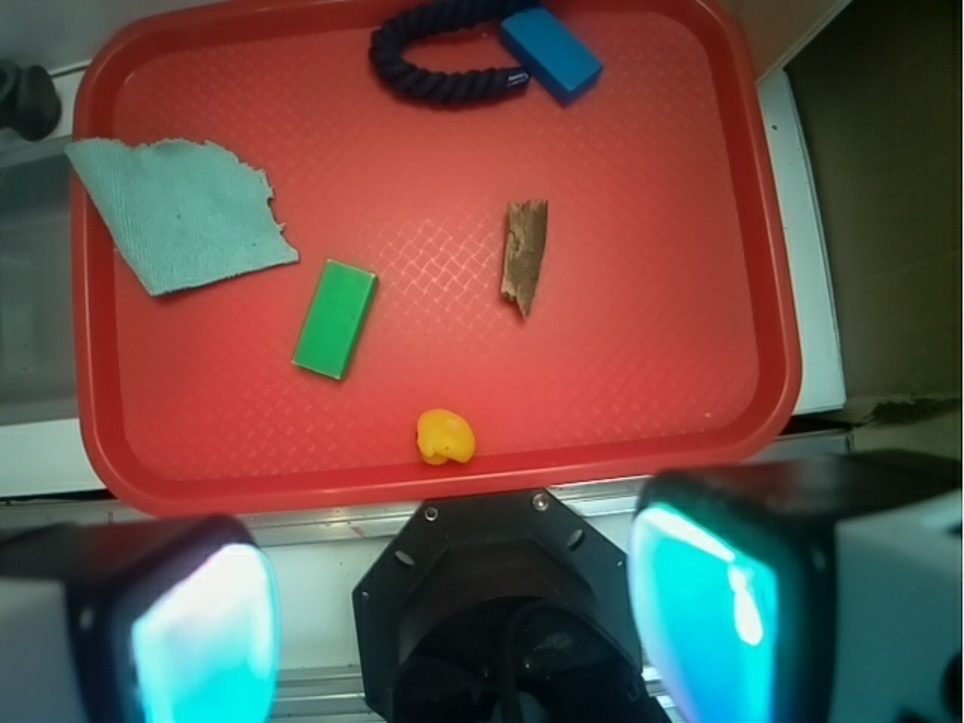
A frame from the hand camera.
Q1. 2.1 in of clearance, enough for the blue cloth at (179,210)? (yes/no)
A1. no

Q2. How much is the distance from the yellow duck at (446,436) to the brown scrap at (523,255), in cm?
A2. 10.7 cm

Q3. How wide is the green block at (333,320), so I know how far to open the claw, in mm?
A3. 30 mm

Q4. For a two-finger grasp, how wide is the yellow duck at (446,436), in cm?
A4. 3.1 cm

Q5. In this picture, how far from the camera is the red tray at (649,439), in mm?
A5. 277 mm

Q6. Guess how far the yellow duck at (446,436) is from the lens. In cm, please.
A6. 26.0 cm

